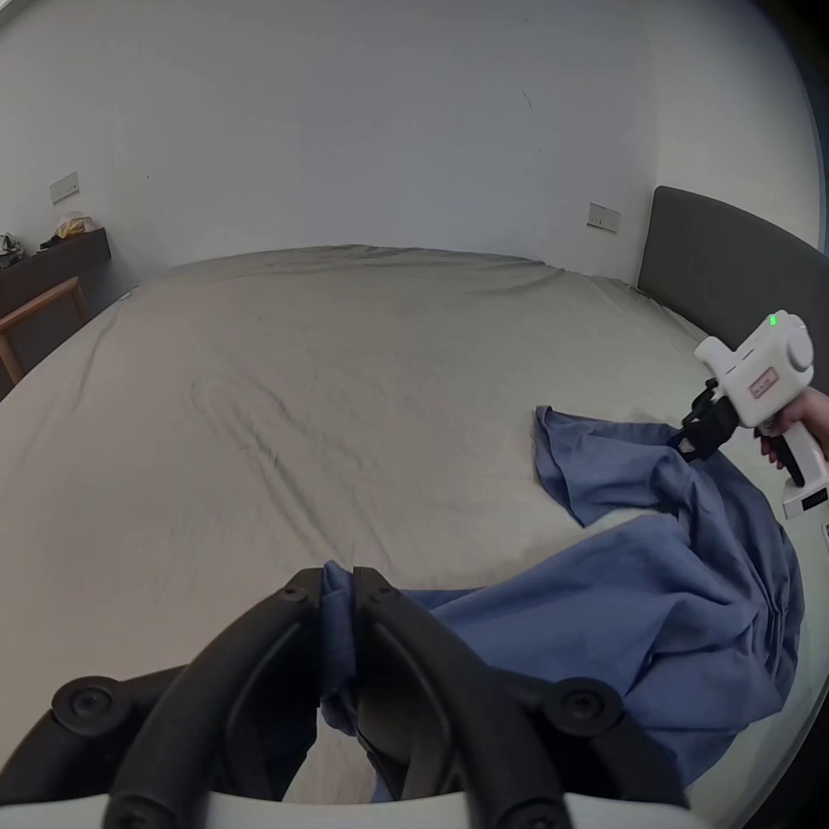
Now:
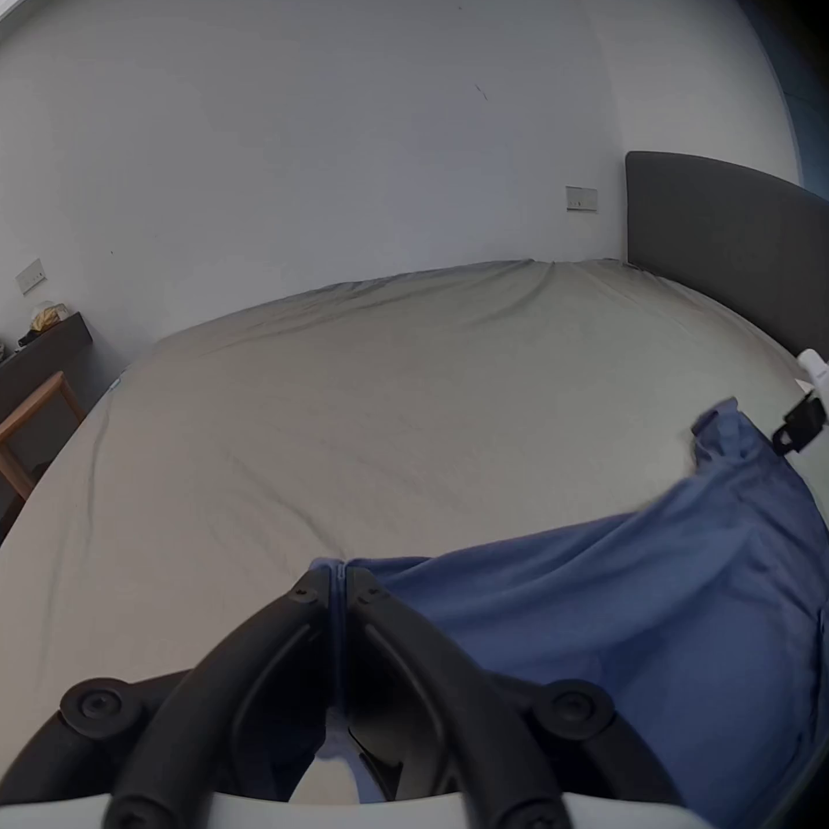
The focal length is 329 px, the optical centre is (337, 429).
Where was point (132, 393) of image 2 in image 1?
[142, 302]
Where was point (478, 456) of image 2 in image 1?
[446, 379]
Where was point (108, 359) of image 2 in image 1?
[123, 274]
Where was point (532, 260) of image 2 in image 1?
[543, 263]
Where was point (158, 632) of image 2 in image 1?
[121, 473]
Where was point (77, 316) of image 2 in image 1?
[101, 230]
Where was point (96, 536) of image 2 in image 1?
[84, 402]
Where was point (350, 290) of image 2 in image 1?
[365, 251]
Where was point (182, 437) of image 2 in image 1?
[183, 334]
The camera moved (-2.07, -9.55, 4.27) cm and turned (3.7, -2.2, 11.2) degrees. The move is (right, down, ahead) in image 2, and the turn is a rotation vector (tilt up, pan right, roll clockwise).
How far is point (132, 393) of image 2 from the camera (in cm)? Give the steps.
Same point in image 1: (142, 302)
Lens distortion: too large to triangulate
Depth ≈ 74.7 cm
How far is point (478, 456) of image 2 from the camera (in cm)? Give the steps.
Same point in image 1: (446, 379)
Lens distortion: too large to triangulate
Depth ≈ 35.4 cm
